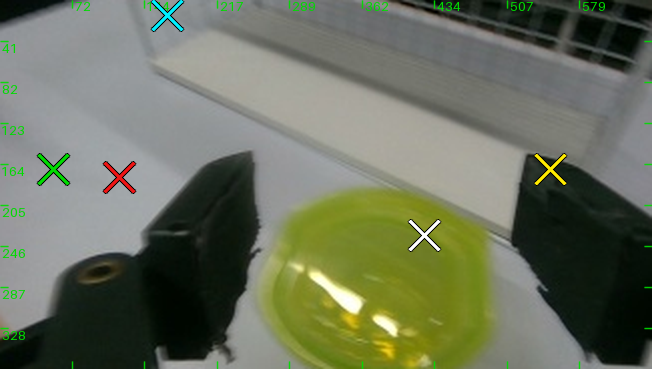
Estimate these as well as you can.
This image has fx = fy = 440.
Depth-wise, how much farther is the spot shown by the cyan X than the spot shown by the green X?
18.3 centimetres
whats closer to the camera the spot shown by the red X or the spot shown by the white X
The spot shown by the white X
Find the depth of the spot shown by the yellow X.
8.4 centimetres
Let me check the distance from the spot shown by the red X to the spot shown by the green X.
5.6 centimetres
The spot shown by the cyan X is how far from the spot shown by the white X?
46.1 centimetres
